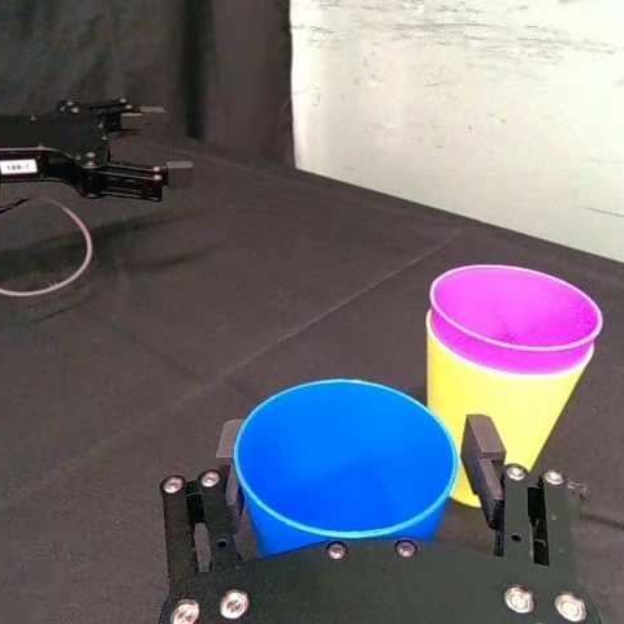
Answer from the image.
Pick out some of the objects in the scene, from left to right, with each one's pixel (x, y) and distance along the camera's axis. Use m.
- purple plastic cup: [498, 317]; 0.229 m
- yellow plastic cup: [524, 410]; 0.184 m

